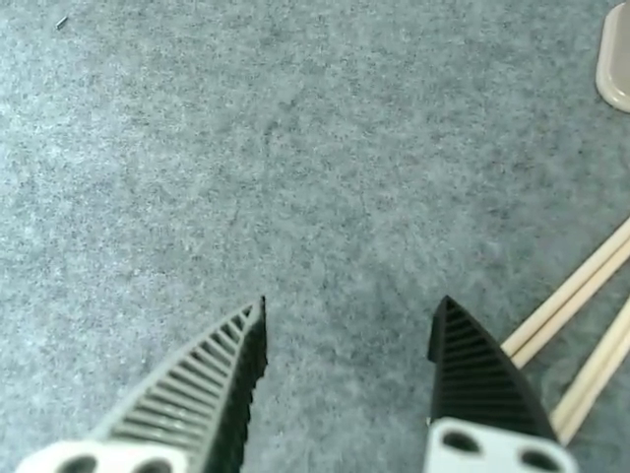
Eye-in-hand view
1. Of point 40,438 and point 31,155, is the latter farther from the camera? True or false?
True
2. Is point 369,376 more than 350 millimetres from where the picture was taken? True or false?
False
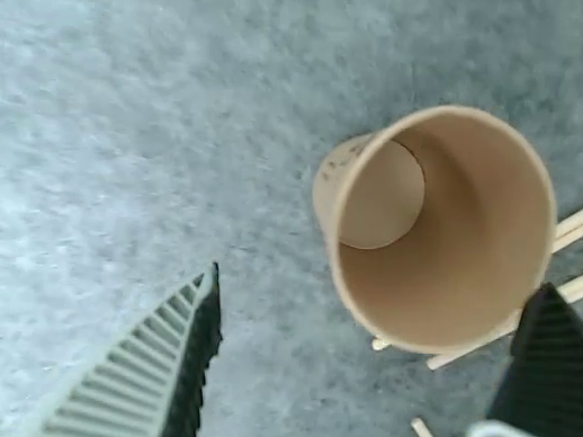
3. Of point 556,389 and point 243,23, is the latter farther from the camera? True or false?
True
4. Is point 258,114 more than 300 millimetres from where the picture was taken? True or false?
False
